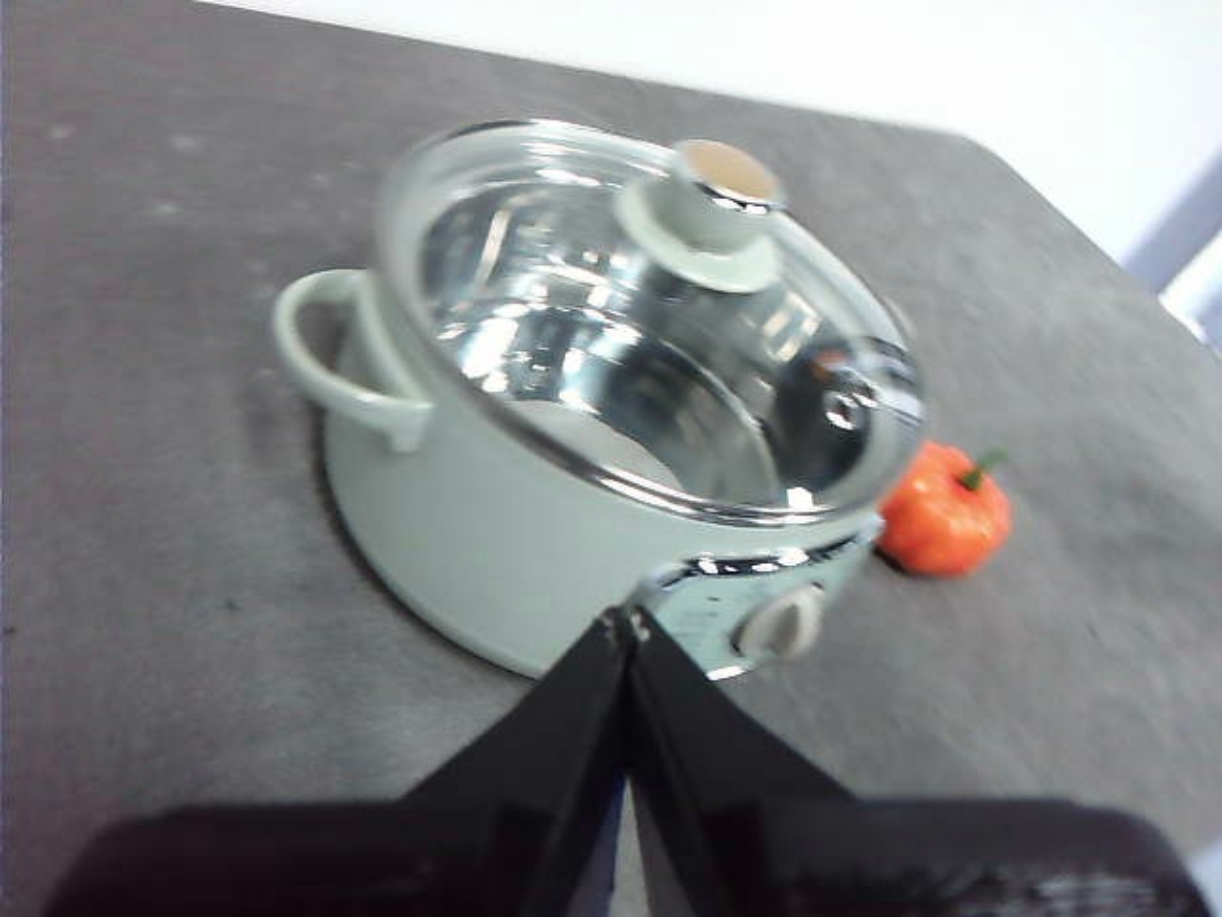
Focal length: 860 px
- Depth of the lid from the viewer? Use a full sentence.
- The depth at the lid is 46.6 cm.
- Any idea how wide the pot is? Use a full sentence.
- Width-wise, the pot comes in at 23.0 cm.
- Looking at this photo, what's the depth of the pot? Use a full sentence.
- Measured from the camera, the pot is 48.7 cm away.
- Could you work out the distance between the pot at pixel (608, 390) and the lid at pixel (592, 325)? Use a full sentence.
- Taking depth into account, the pot at pixel (608, 390) and the lid at pixel (592, 325) are 4.0 cm apart.
